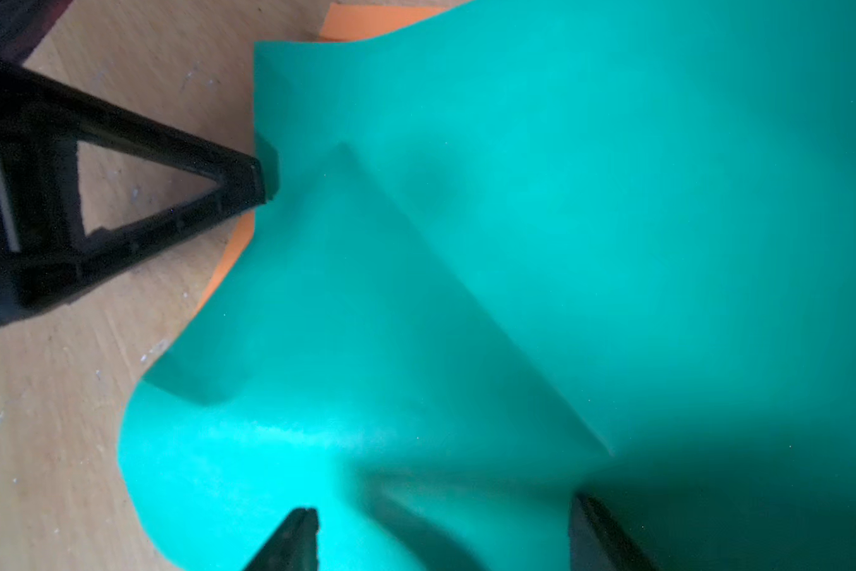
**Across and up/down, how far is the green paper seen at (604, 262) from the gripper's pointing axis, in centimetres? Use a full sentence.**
The alignment correction needed for the green paper seen at (604, 262) in the gripper's frame is 4.1 cm right and 4.6 cm up.

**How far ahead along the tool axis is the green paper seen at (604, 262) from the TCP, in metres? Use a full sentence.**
Counting only the direction the gripper points, the green paper seen at (604, 262) is ahead of the jaw tips by 0.033 m.

